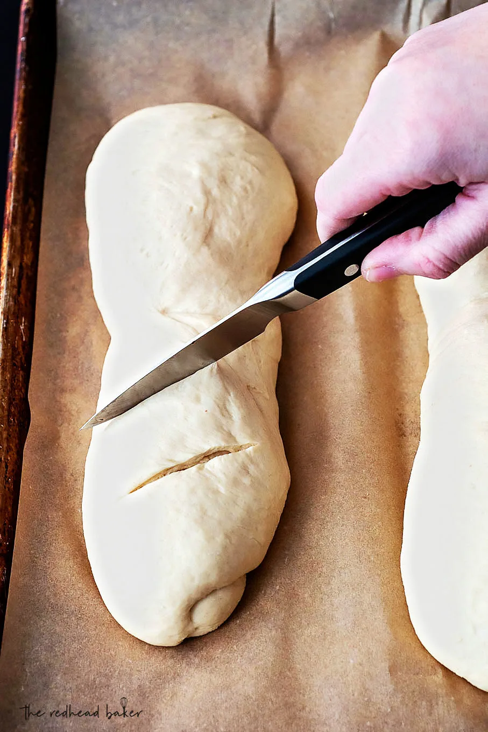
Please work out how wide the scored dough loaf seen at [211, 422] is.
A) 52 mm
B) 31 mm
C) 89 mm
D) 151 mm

C

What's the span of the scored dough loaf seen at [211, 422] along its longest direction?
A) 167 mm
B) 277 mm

B

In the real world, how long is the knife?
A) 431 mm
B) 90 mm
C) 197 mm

C

